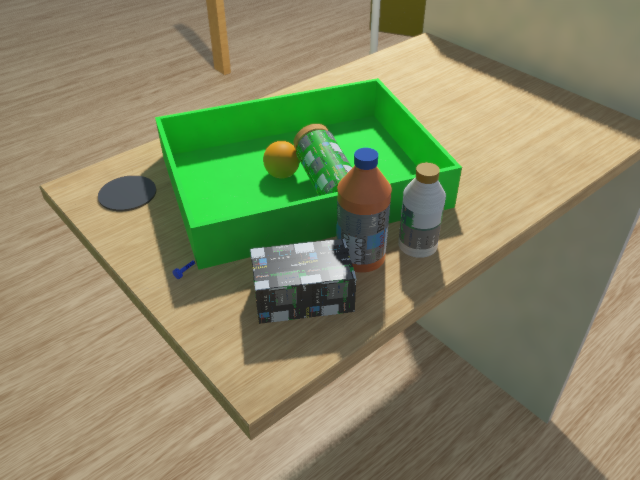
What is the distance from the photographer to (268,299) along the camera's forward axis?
0.75 meters

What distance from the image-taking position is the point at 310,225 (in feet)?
2.87

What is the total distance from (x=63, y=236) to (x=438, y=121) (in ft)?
5.58

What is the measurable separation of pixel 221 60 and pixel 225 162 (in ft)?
7.92

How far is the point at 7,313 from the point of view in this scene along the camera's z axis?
2.05m

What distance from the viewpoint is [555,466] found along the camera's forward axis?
1.64 m

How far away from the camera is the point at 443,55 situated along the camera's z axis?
136.0 cm

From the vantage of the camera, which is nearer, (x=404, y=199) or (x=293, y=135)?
(x=404, y=199)

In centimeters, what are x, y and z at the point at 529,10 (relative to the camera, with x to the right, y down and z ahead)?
(41.4, -45.4, 122.6)

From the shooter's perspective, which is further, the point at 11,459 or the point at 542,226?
the point at 11,459

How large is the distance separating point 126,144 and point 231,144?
190.2 cm

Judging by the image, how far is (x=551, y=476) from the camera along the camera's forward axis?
5.316ft

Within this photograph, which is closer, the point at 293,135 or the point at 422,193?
the point at 422,193

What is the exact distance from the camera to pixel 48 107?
3.08 m

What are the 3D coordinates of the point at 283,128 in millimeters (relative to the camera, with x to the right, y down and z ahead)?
(-65, -199, 1107)

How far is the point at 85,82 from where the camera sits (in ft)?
10.76

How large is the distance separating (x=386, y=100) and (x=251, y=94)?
219.5 cm
